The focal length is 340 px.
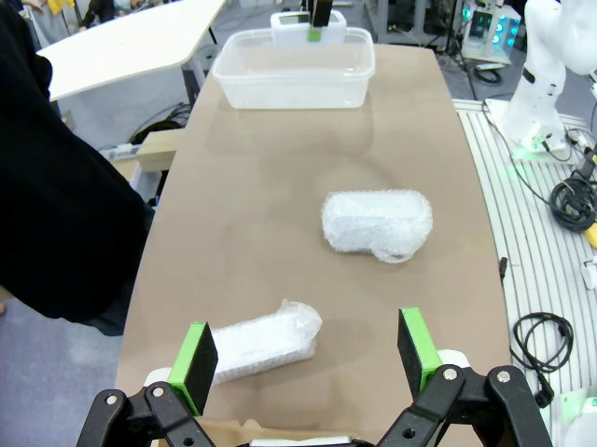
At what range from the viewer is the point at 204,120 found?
705 millimetres

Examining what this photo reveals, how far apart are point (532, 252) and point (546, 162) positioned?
1.002ft

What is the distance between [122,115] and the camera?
7.256ft

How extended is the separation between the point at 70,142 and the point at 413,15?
2.558 meters

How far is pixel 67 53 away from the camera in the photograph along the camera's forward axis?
1077 mm

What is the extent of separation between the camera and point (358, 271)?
0.507m

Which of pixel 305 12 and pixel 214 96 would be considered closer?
pixel 305 12

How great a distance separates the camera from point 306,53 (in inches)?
29.42

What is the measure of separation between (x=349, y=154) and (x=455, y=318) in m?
0.349

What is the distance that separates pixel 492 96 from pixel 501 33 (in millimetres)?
690

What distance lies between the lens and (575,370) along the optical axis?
19.16 inches

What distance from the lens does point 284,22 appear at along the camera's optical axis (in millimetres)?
543

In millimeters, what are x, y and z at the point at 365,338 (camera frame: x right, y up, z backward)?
(90, -154, -455)

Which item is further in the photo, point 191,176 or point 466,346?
point 191,176

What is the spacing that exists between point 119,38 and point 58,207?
0.927m

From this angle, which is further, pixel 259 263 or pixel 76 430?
pixel 76 430

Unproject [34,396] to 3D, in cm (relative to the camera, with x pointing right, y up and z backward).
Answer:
(-147.4, -92.6, -128.2)

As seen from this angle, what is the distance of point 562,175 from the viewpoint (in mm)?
724

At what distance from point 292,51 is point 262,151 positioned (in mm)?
304

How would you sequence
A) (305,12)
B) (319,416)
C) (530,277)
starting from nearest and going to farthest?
(319,416)
(305,12)
(530,277)

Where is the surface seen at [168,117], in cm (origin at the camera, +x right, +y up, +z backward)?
(-87.1, 73.0, -202.5)

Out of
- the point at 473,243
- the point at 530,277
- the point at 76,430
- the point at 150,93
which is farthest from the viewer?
the point at 150,93

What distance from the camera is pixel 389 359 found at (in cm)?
43.6
